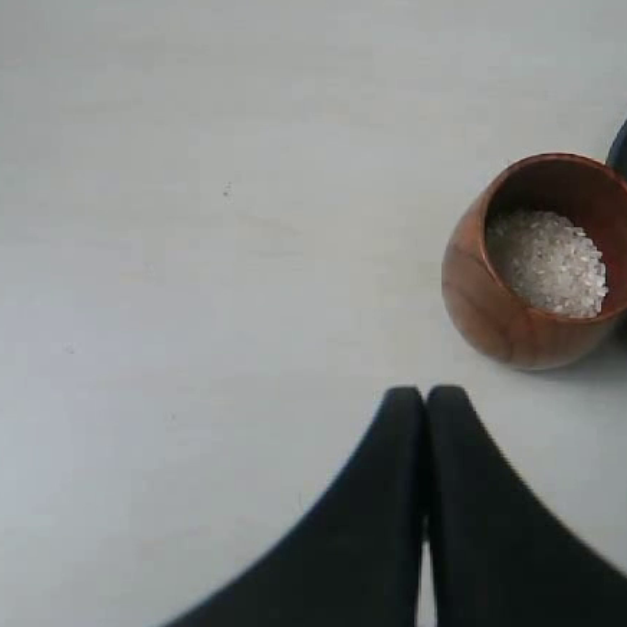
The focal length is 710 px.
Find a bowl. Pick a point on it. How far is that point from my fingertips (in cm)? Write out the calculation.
Where the fingertips would meet: pixel (426, 441), depth ≈ 12.0 cm
Bowl: pixel (525, 335), depth ≈ 25.2 cm
Ahead = object depth − fingertip depth = 25.2 − 12.0 = 13.2 cm
Right of the fingertips ≈ 3.7 cm
Down from the fingertips ≈ -0.2 cm
Distance = √(ahead² + right² + down²) = √(13.2² + 3.7² + (-0.2)²) = 13.7 cm
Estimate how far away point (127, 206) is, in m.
0.315
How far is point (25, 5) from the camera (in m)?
0.345
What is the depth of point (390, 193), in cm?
33.5
